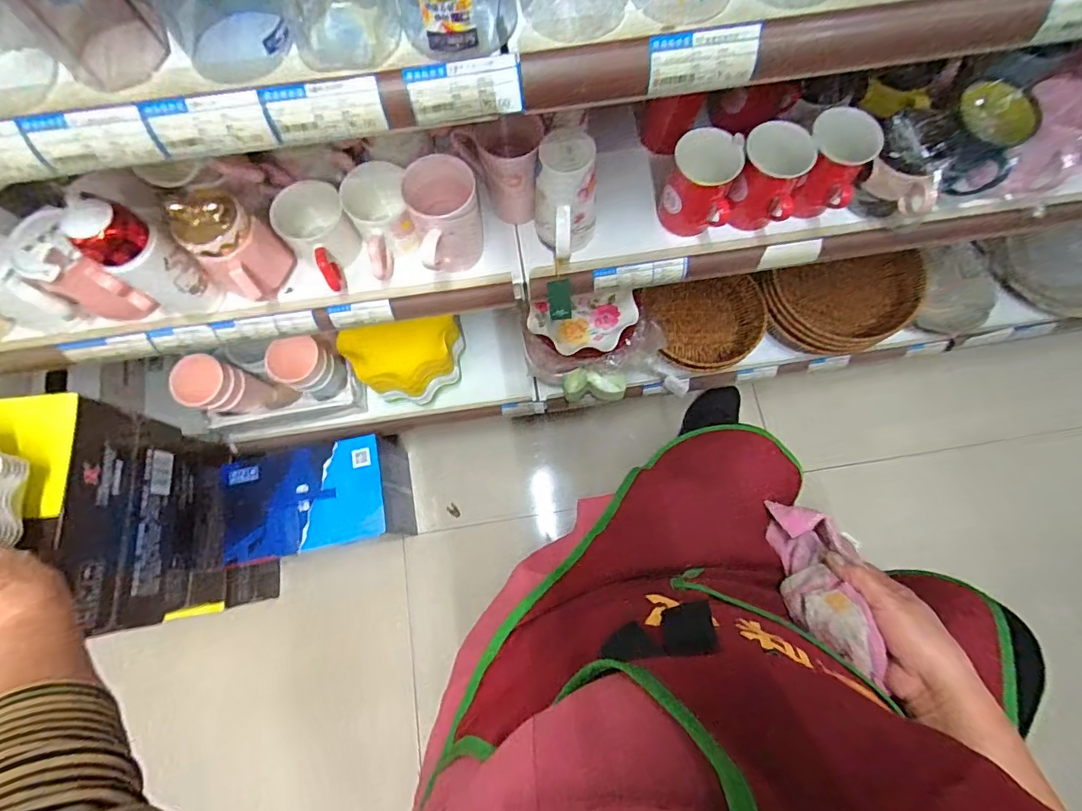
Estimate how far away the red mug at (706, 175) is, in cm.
59.6
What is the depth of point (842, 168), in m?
0.55
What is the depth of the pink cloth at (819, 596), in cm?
45.3
